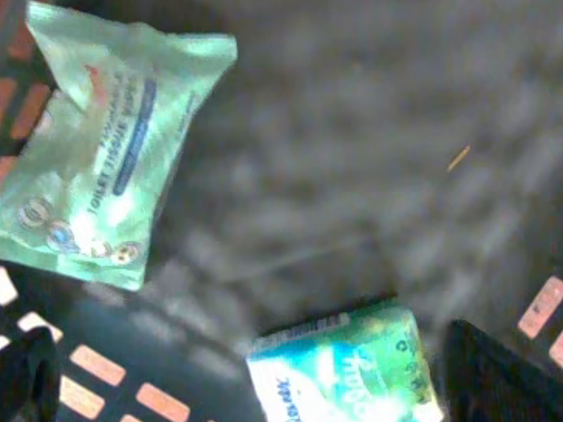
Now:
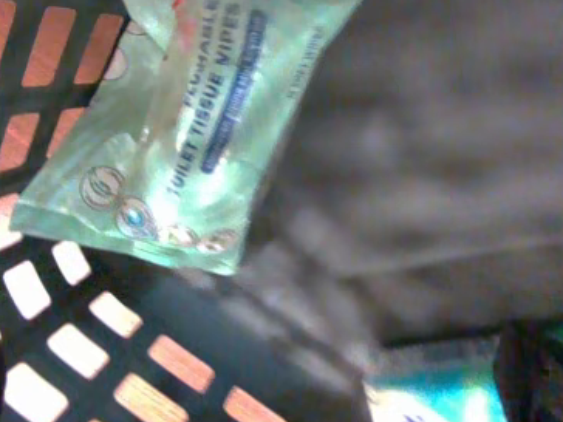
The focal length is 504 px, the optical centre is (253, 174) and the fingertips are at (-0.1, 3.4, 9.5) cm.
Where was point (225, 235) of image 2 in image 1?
[132, 247]
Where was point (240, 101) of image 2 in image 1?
[140, 141]
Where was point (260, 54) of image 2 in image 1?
[153, 109]
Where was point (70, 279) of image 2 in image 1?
[0, 300]
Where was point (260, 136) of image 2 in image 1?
[156, 167]
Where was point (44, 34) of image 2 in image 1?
out of view
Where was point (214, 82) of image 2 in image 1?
[121, 128]
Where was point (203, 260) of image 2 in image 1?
[114, 275]
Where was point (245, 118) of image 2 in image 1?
[144, 154]
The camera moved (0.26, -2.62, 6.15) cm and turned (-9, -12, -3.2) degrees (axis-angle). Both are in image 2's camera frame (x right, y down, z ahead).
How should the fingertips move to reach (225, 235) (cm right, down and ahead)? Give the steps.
Match in image 1: (132, 247)
Lens distortion: small
Corrected for the turn = (132, 247) rotated by (9, 12, 3.2) degrees = (239, 162)
Parallax in y = 162 − 235 = -73 px
Pixels from centre = 162 − 174 = -12 px
Depth = (focal length × move down − pixels from centre × move ahead) / parallax = (504 × (-2.62) − (-12) × 6.15) / (-73) = (-1320.48 − (-73.8)) / (-73) = -1246.68 / (-73) = 17.1 cm
Right of the camera = (x − centre x) × depth / focal length = (225 − 253) × 17.1 / 504 = -1.0 cm
Down from the camera = (y − centre y) × depth / focal length = (235 − 174) × 17.1 / 504 = 2.1 cm
From the fingertips = (right, down, depth) − fingertips = (-1.0, 2.1, 17.1) − (-0.1, 3.4, 9.5) = (-0.9, -1.3, 7.6) cm
Is that point where the fingertips would close? no
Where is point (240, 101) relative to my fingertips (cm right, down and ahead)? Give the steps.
Match in image 1: (140, 141)
Lens distortion: small
Corrected for the turn = (140, 141) rotated by (9, 12, 3.2) degrees = (250, 58)
Parallax in y = 58 − 101 = -43 px
Pixels from centre = 58 − 174 = -116 px
Depth = (focal length × move down − pixels from centre × move ahead) / parallax = (504 × (-2.62) − (-116) × 6.15) / (-43) = (-1320.48 − (-713.4)) / (-43) = -607.08 / (-43) = 14.1 cm
Right of the camera = (x − centre x) × depth / focal length = (240 − 253) × 14.1 / 504 = -0.4 cm
Down from the camera = (y − centre y) × depth / focal length = (101 − 174) × 14.1 / 504 = -2.0 cm
From the fingertips = (right, down, depth) − fingertips = (-0.4, -2.0, 14.1) − (-0.1, 3.4, 9.5) = (-0.3, -5.4, 4.6) cm
Is that point where the fingertips would close? no
